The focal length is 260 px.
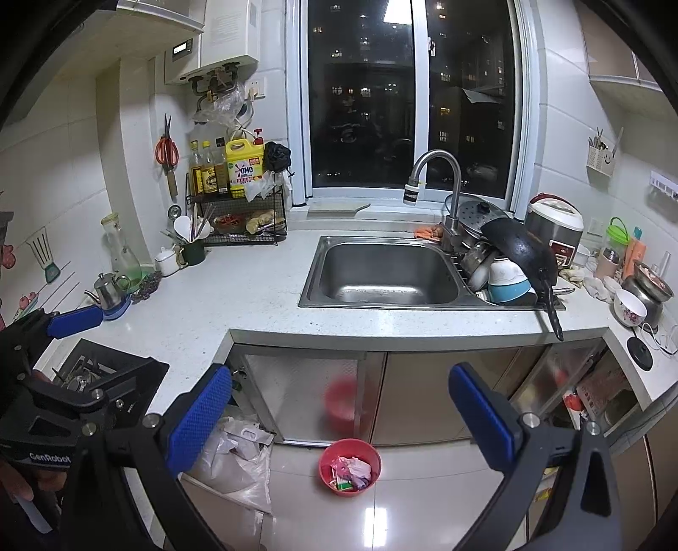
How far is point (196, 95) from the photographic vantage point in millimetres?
605

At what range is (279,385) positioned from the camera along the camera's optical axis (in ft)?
2.155

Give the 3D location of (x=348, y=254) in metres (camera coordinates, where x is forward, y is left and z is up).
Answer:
(0.879, -0.027, 0.119)

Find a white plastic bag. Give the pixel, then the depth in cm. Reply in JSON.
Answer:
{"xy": [235, 462], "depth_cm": 67.9}

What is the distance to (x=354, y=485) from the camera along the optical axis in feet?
2.349

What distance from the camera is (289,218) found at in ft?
3.046

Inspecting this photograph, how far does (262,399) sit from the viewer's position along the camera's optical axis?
700mm

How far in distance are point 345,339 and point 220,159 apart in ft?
2.405

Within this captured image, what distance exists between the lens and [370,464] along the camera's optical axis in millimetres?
777

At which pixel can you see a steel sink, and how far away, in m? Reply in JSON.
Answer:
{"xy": [385, 271], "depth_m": 0.906}

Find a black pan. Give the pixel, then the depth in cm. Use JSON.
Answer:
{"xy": [521, 250], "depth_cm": 52.2}

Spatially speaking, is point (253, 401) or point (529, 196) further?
point (529, 196)

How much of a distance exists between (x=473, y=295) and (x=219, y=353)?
0.611m

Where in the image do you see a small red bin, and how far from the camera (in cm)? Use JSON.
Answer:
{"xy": [350, 466], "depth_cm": 77.2}

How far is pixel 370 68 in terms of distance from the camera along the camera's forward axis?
2.159 feet

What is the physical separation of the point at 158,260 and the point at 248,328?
1.432 ft

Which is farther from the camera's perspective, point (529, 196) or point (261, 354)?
point (529, 196)

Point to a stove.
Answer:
[106,373]

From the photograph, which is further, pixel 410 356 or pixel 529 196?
pixel 529 196

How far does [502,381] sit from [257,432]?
0.836m

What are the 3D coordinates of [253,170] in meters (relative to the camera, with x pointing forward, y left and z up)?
(0.748, 0.284, 0.387)

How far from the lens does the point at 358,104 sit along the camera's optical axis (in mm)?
747
